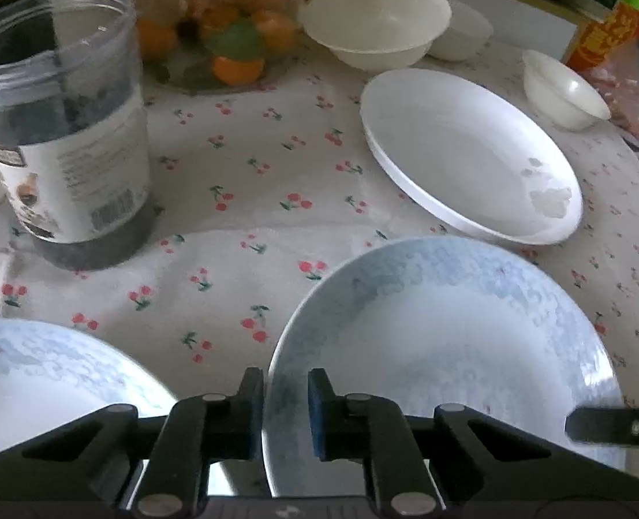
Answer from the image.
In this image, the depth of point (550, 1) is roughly 462 millimetres.
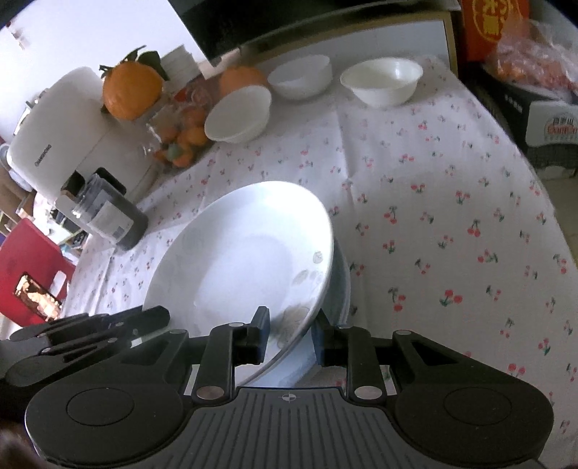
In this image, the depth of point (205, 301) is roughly 200 millimetres.
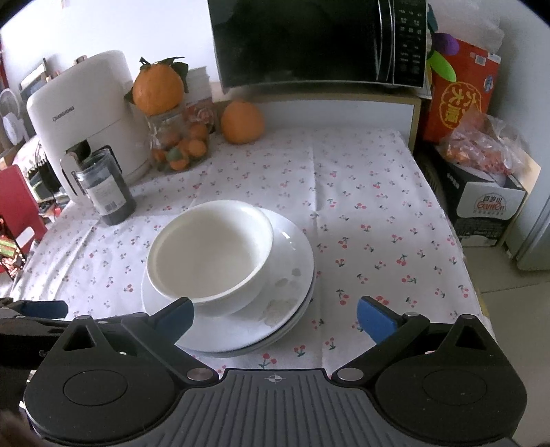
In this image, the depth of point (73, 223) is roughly 414 millimetres.
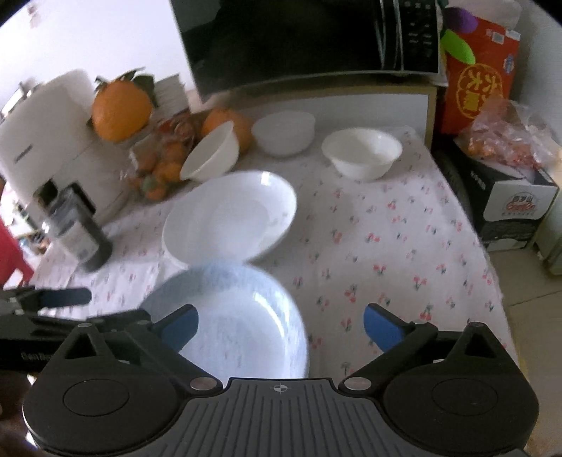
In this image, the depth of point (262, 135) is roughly 432 millimetres.
